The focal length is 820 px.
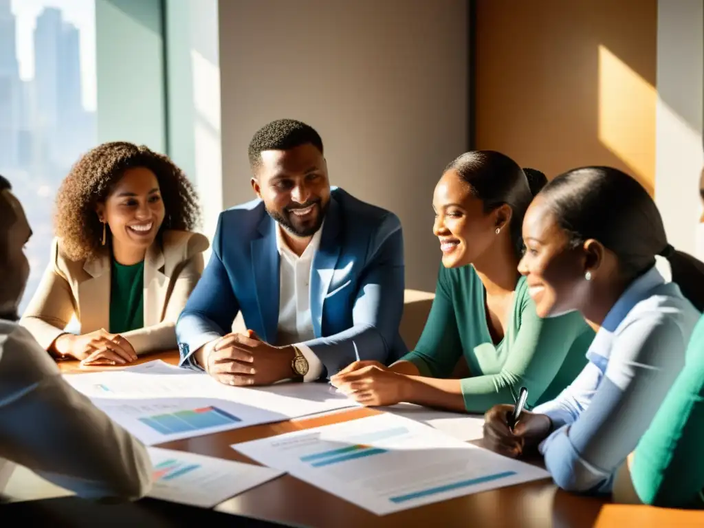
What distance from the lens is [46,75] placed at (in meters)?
2.22

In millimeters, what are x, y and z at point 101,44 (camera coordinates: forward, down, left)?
(3322, -892, 1018)

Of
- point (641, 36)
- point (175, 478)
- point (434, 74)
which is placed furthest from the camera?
point (434, 74)

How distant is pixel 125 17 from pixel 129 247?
1.37m

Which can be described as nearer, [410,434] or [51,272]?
[410,434]

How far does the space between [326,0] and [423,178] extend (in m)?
0.95

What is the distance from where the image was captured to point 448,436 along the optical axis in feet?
4.12

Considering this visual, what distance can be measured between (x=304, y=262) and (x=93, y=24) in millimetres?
1673

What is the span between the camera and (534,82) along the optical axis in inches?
142

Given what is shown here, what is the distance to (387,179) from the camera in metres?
3.73

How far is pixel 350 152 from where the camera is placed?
358cm

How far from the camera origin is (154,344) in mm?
2131

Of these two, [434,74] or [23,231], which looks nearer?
[23,231]

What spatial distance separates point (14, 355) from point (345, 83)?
2.84 metres

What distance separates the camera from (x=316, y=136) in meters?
2.08

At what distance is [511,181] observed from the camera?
1.46 m

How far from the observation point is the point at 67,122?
3.02 meters

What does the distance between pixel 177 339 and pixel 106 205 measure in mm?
529

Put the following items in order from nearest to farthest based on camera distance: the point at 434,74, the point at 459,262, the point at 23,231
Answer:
1. the point at 23,231
2. the point at 459,262
3. the point at 434,74

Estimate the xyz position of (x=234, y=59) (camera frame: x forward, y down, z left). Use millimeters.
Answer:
(3150, -788, 452)

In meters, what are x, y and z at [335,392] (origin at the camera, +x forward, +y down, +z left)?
(1.59, 0.25, 0.03)

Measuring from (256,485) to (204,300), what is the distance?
110 cm

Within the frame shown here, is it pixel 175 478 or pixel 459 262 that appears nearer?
pixel 175 478
